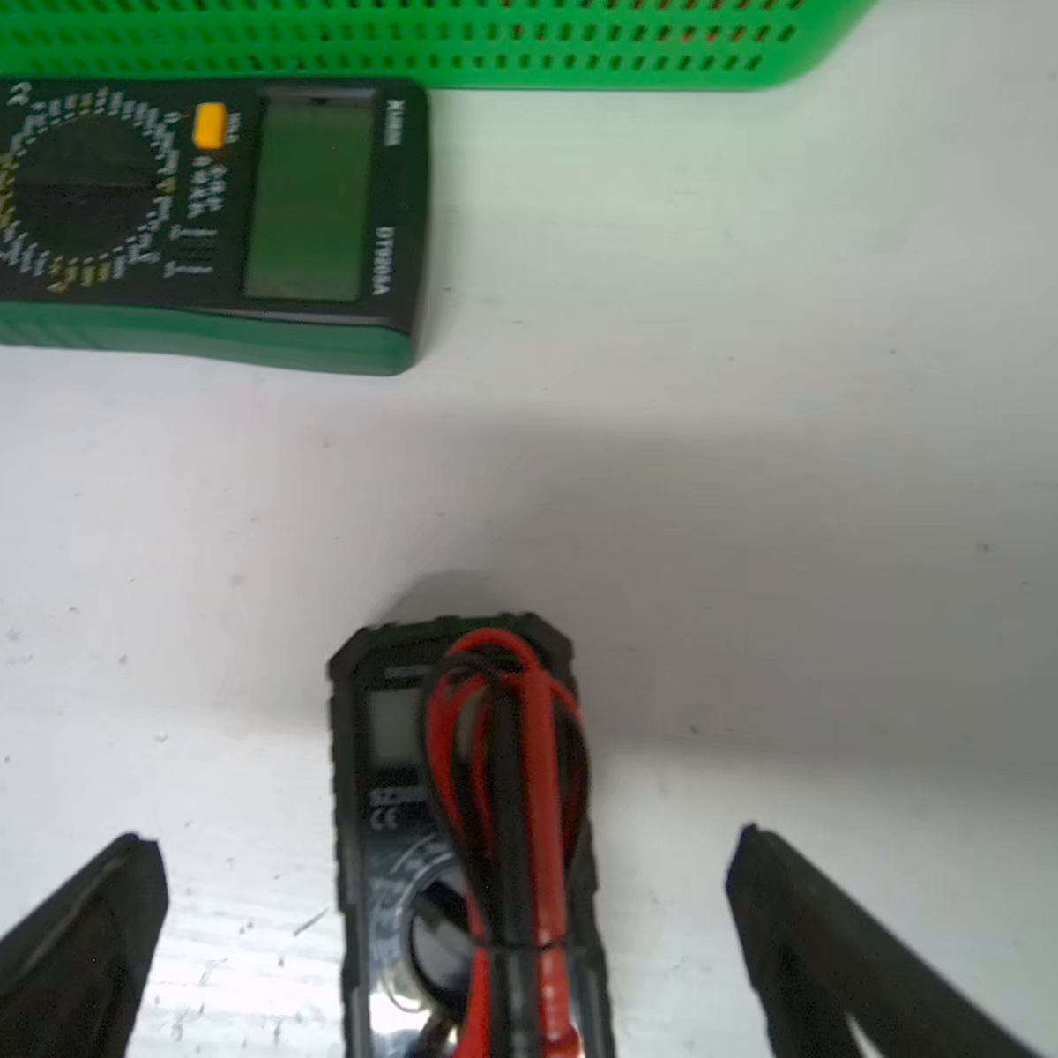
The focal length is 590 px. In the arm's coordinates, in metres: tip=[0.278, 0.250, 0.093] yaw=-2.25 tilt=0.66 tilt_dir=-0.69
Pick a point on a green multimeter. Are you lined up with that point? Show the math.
Green multimeter: pixel (205, 218)
Spot straight below the gripper: (443, 801)
Error right in the image ≈ -0.072 m
Error up in the image ≈ 0.148 m
Image right, in the arm's axes = (cos(yaw), sin(yaw)) = (cos(-2.25), sin(-2.25)) = (-0.628, -0.778)
Image up, in the arm's axes = (-sin(yaw), cos(yaw)) = (0.778, -0.628)
Move = error right · image right + error up · image up = -0.072 · (-0.628, -0.778) + 0.148 · (0.778, -0.628) = (0.160, -0.037) m
Goal = tip + move = (0.278, 0.250) + (0.160, -0.037) = (0.438, 0.213) m
Length of the move = √(0.160² + (-0.037)²) = 0.164 m
Lined up (within 0.02 m)? 0.164 ≥ 0.02, so no
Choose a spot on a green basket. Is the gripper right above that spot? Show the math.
Green basket: pixel (441, 41)
Spot straight below the gripper: (443, 801)
Error right in the image ≈ -0.002 m
Error up in the image ≈ 0.205 m
Image right, in the arm's axes = (cos(yaw), sin(yaw)) = (cos(-2.25), sin(-2.25)) = (-0.628, -0.778)
Image up, in the arm's axes = (-sin(yaw), cos(yaw)) = (0.778, -0.628)
Move = error right · image right + error up · image up = -0.002 · (-0.628, -0.778) + 0.205 · (0.778, -0.628) = (0.161, -0.127) m
Goal = tip + move = (0.278, 0.250) + (0.161, -0.127) = (0.439, 0.123) m
Length of the move = √(0.161² + (-0.127)²) = 0.205 m
Lined up (within 0.02 m)? 0.205 ≥ 0.02, so no
